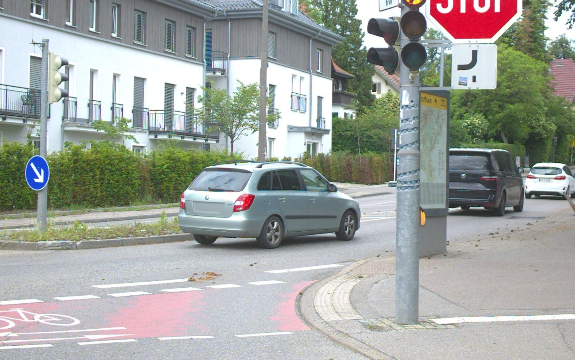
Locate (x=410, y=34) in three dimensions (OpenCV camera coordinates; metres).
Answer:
(1.16, -1.36, 10.30)

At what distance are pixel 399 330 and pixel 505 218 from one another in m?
20.8

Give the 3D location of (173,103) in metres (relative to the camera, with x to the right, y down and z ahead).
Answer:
(-5.37, -3.59, 51.47)

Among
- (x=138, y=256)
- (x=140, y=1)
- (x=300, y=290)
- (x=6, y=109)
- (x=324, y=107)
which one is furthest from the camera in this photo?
(x=324, y=107)

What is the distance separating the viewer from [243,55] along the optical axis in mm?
60885

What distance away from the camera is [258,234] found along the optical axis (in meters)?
18.2

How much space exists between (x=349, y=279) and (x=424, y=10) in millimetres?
5034

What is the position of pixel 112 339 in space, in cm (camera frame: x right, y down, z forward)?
(-149, 134, 926)

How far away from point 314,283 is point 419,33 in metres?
4.91

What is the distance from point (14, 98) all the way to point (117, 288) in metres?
28.8

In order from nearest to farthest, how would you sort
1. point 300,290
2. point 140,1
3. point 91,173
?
point 300,290 → point 91,173 → point 140,1

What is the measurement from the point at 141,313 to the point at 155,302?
917 millimetres

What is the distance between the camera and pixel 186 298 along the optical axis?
39.9 ft

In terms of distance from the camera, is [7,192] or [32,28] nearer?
[7,192]

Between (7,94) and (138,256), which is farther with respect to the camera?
(7,94)

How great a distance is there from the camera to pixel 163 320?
10587 mm

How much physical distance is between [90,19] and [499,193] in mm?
21824

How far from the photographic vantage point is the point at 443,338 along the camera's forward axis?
9510 millimetres

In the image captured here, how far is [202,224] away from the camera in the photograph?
18138 millimetres

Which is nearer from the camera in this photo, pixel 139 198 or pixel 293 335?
pixel 293 335

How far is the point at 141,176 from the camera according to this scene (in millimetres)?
35990

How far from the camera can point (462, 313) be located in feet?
35.3

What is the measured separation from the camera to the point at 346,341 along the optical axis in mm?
9438
